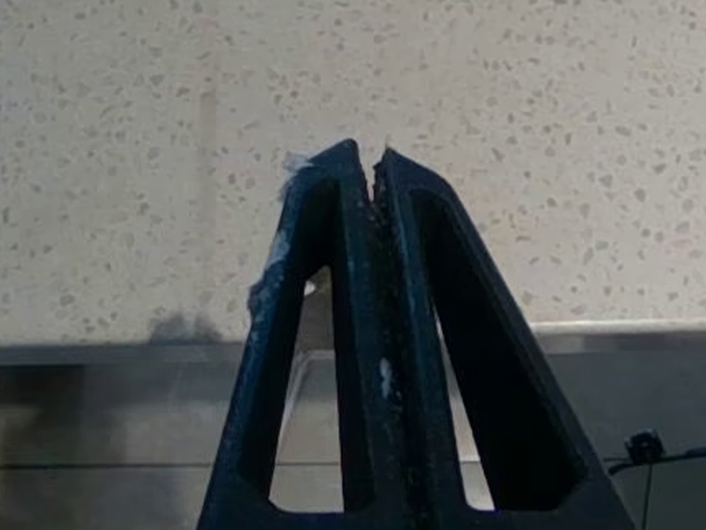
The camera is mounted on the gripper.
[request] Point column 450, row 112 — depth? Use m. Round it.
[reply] 0.34
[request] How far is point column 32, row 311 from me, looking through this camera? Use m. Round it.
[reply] 0.32
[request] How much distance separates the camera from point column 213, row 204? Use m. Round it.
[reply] 0.33
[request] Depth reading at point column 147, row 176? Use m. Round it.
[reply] 0.33
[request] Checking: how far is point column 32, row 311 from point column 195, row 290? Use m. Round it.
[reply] 0.05
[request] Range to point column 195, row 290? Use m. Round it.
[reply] 0.32
